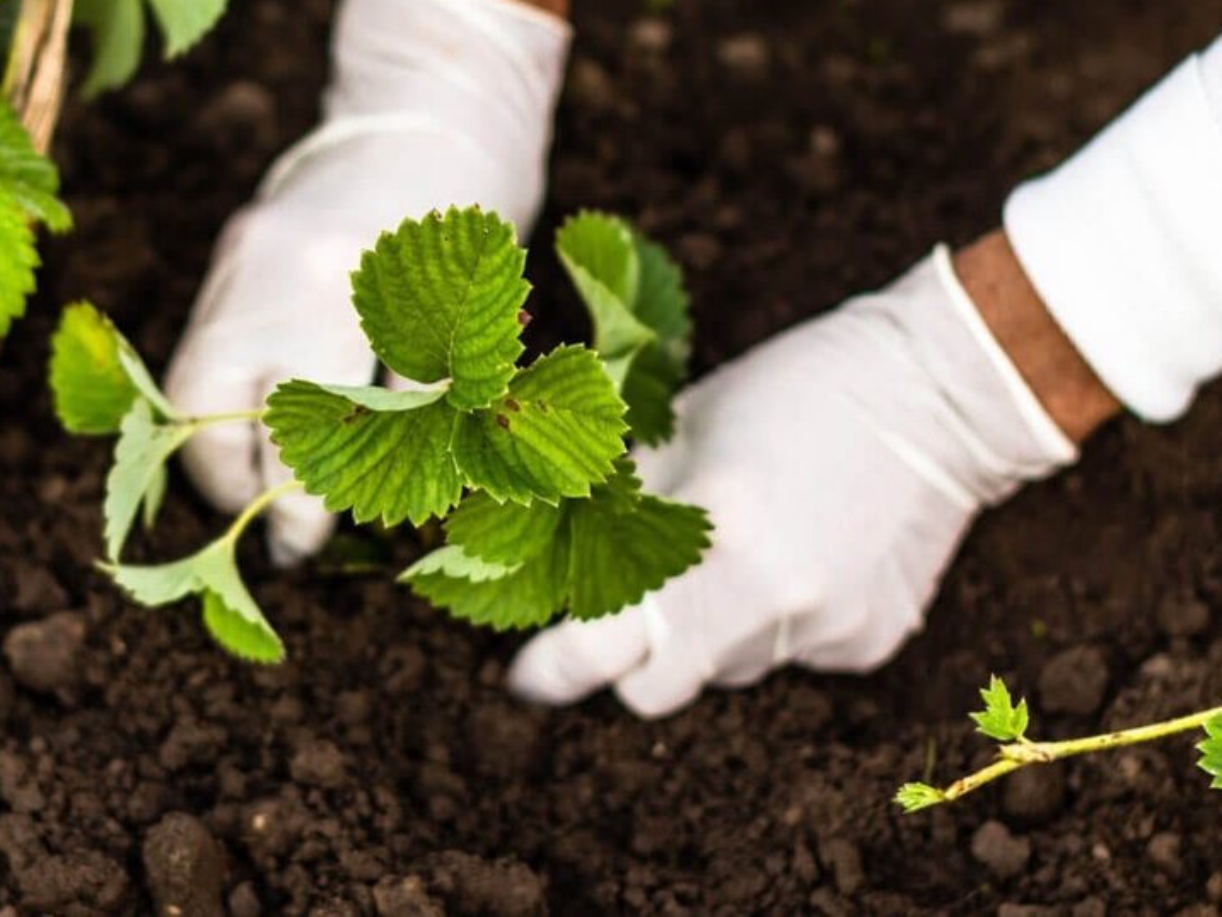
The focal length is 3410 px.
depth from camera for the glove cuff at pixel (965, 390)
1.113 m or so.
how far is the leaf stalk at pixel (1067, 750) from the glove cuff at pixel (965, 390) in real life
Roughly 0.215 m.
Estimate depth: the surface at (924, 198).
Its depth is about 1.282 m.
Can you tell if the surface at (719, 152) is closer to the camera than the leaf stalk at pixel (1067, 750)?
No.
